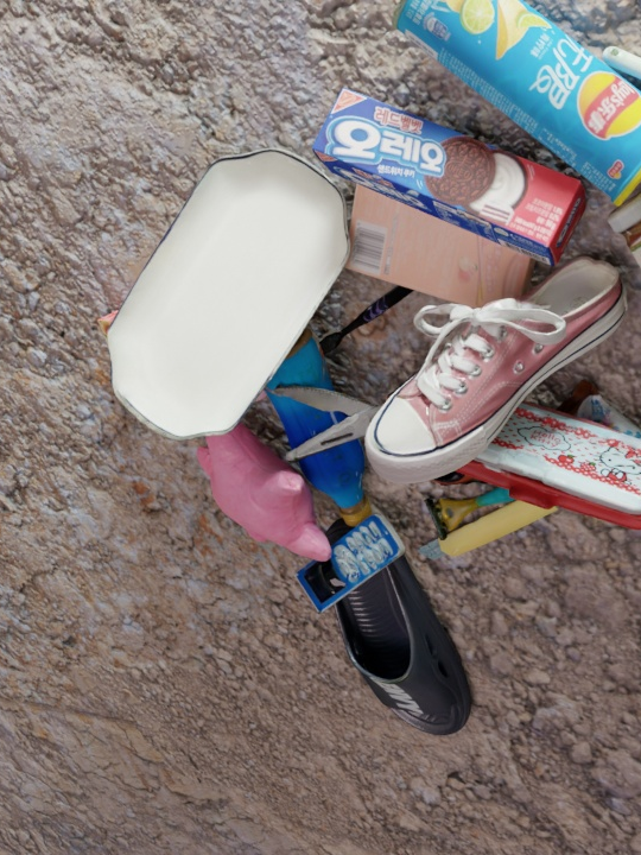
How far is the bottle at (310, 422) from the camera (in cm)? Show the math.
Edge pixels: (287, 355), (358, 523)
Physical span parallel to the image plane ≈ 17.2 cm
Span in the image = √((358 − 287)² + (523 − 355)²) = 182 px
Focal length ≈ 1090 px
Depth = focal length × physical span / span in the image = 1090 × 17.2 / 182 = 103.0 cm
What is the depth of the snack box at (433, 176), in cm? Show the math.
Edge pixels: (322, 124), (574, 228)
Physical span parallel to the image plane ≈ 20.8 cm
Span in the image = √((574 − 322)² + (228 − 124)²) = 273 px
Depth = focal length × physical span / span in the image = 1090 × 20.8 / 273 = 83.0 cm
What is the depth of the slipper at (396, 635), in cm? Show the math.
Edge pixels: (365, 581), (450, 734)
Physical span parallel to the image plane ≈ 18.1 cm
Span in the image = √((450 − 365)² + (734 − 581)²) = 175 px
Depth = focal length × physical span / span in the image = 1090 × 18.1 / 175 = 112.7 cm
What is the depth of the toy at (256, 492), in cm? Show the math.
Edge pixels: (204, 439), (330, 553)
Physical span parallel to the image plane ≈ 16.8 cm
Span in the image = √((330 − 204)² + (553 − 439)²) = 170 px
Depth = focal length × physical span / span in the image = 1090 × 16.8 / 170 = 107.7 cm
